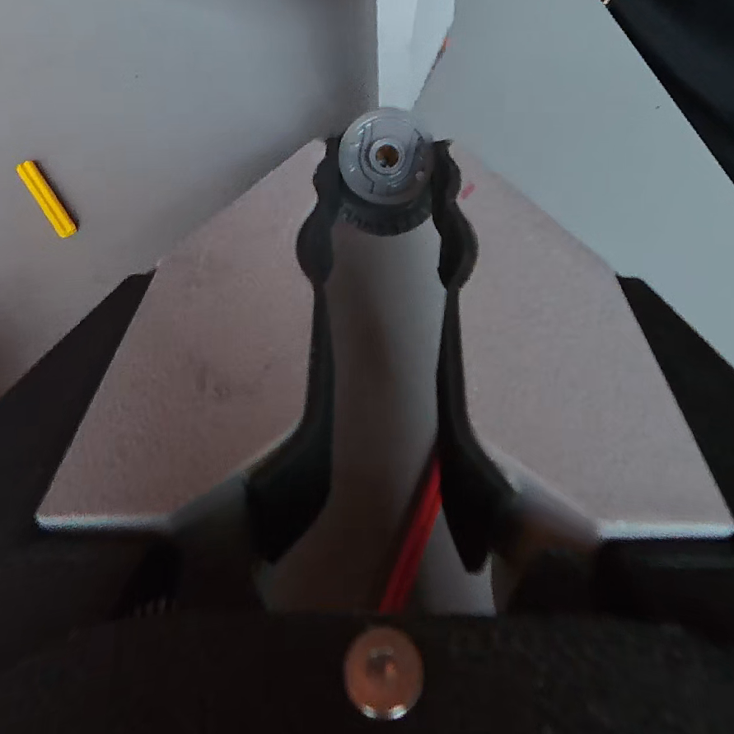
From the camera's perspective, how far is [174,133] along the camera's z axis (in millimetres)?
176

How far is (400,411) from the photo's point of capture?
16.9 centimetres

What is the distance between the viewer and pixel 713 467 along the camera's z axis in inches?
2.84

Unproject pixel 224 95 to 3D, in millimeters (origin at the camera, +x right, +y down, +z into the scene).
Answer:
(-41, -80, 181)

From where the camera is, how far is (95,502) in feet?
0.23

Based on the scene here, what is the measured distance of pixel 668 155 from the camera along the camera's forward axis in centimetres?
19.9

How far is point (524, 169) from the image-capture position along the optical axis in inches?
7.49

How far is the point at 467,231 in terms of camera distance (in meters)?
0.10

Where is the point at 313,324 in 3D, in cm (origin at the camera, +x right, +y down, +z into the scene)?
(-0.7, -0.7, 8.8)

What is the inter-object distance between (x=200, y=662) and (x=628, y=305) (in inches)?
2.55

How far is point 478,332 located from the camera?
0.09 metres

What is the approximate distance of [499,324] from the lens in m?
0.09

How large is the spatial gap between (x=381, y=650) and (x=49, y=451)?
0.134 ft

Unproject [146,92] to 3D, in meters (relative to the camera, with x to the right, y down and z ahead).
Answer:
(-0.063, -0.079, 0.178)
